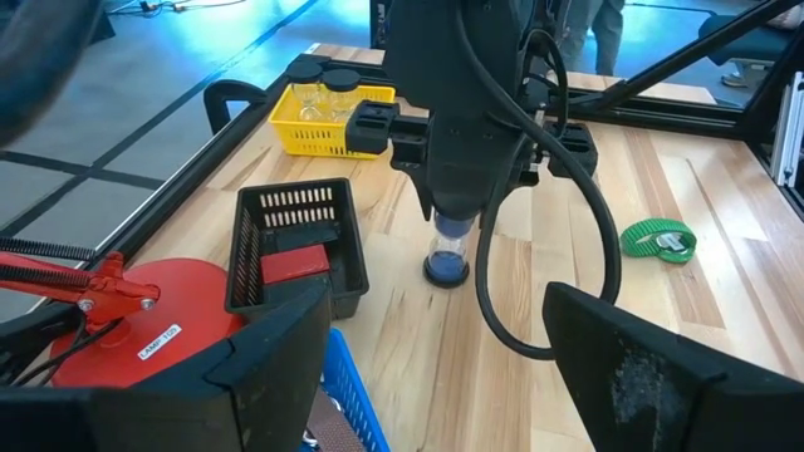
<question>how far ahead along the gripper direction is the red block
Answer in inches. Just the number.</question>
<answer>10.3</answer>
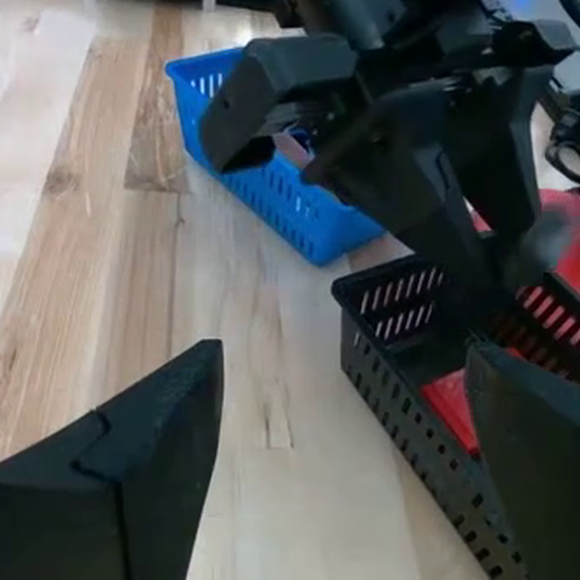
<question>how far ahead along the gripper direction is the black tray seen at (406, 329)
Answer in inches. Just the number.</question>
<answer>6.3</answer>
